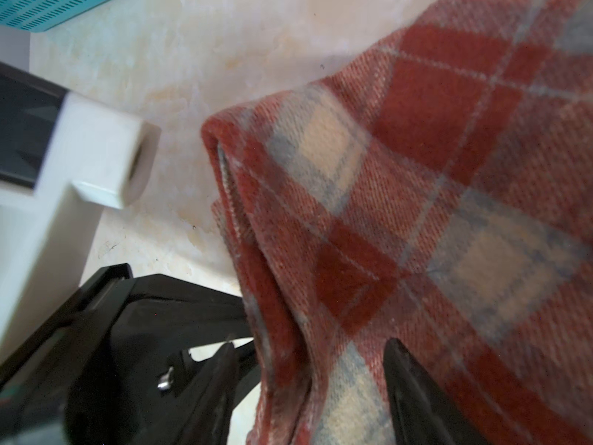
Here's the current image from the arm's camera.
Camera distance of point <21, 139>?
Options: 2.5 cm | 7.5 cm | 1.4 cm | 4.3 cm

7.5 cm

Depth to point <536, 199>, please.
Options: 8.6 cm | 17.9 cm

8.6 cm

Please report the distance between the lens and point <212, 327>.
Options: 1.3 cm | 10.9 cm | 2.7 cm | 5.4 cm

10.9 cm

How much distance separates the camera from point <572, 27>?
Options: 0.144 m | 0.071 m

0.071 m

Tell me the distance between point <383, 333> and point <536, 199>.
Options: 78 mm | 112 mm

78 mm

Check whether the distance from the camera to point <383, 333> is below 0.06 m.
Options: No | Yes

No

